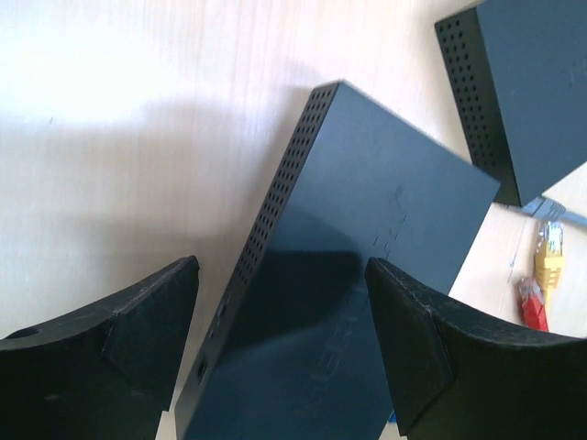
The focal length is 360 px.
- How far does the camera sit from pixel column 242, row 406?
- Estimated at 0.144 m.
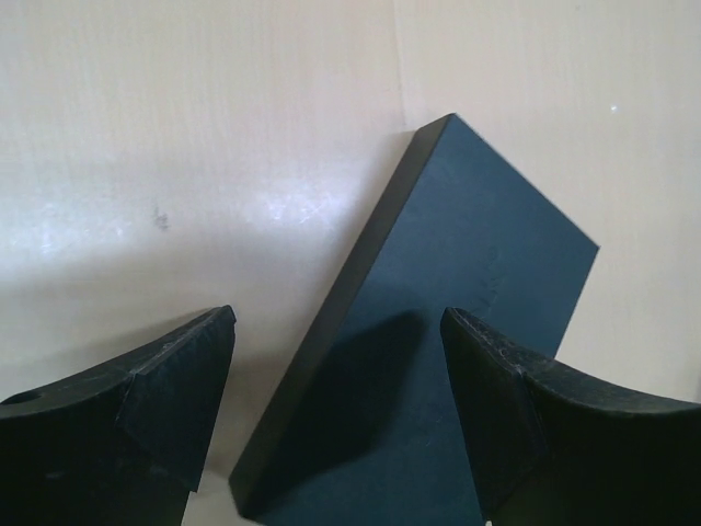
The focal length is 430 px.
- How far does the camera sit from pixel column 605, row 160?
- Estimated at 0.235 m.
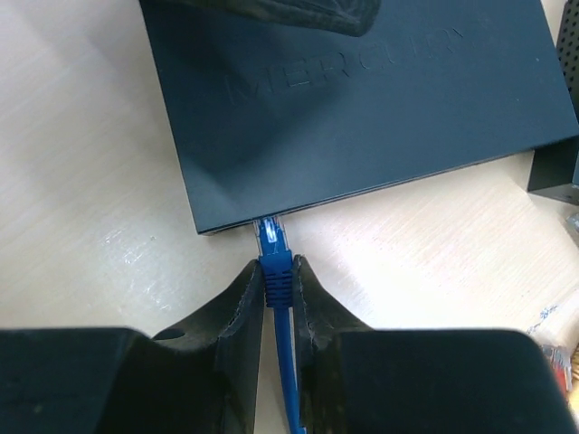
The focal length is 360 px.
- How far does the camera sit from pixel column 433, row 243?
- Estimated at 0.161 m.
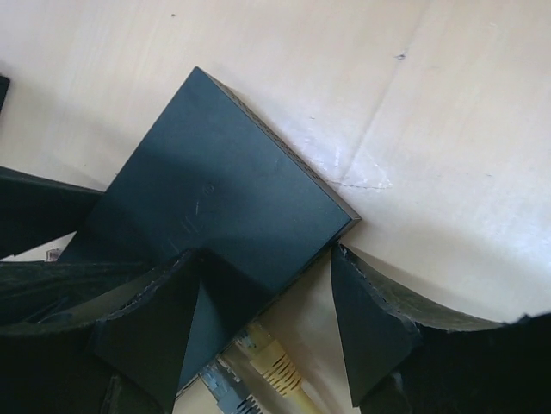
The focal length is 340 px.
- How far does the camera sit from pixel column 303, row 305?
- Estimated at 0.161 m.
